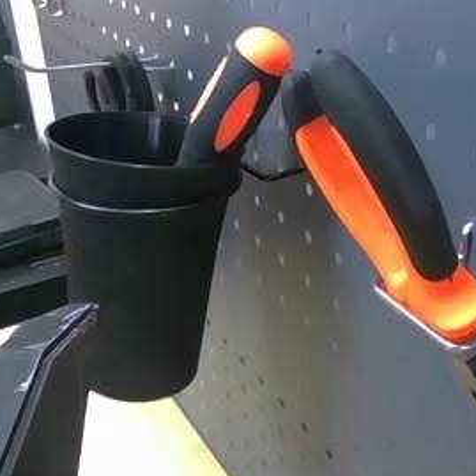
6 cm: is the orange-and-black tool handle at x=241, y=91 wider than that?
No
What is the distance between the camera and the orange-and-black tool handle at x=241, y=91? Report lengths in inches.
That's 10.2 in.
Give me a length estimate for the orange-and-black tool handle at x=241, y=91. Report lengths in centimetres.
About 5.6 cm, I think.
